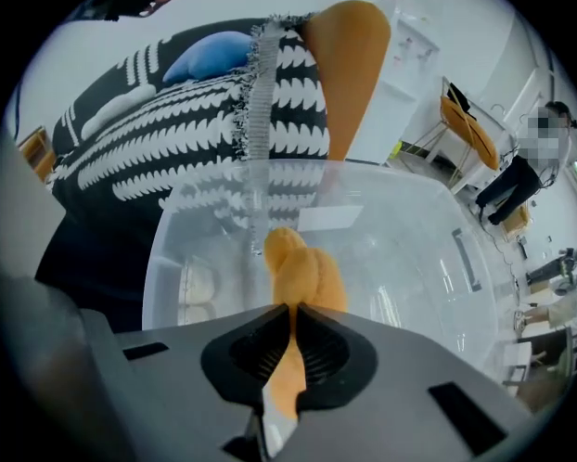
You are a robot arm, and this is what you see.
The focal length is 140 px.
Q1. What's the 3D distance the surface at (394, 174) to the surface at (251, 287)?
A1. 459 millimetres

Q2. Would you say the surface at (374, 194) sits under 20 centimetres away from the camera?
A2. no

